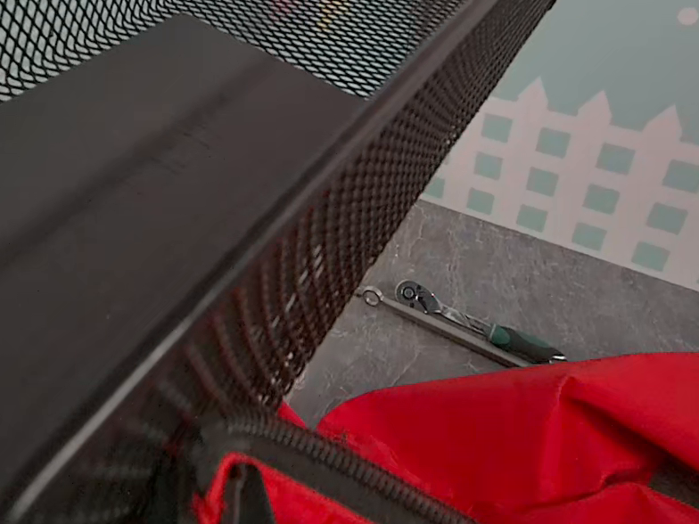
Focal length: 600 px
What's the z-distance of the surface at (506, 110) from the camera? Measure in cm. 71.2 centimeters.
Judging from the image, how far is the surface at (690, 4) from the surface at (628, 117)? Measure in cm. 11.2 centimeters.
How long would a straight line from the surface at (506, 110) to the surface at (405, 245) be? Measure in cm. 17.8 centimeters.
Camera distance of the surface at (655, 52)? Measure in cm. 62.8 centimeters.
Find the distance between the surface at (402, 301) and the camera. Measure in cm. 64.3 centimeters.
